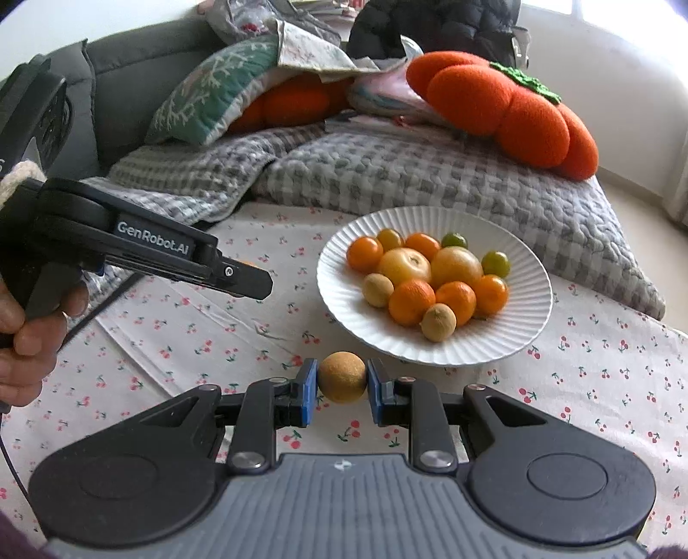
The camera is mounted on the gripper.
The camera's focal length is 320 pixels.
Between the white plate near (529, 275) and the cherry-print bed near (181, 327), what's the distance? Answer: 33.9 cm
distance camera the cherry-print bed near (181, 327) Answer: 28.8 cm
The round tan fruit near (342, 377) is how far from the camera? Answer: 12.8 cm
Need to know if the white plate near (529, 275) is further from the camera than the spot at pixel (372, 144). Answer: No
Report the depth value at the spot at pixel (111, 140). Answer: 60.6 cm
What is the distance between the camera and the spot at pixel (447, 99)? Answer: 38.0 cm
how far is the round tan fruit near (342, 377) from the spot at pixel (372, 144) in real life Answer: 40.7 cm
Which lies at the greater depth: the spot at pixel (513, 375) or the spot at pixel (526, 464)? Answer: The spot at pixel (513, 375)
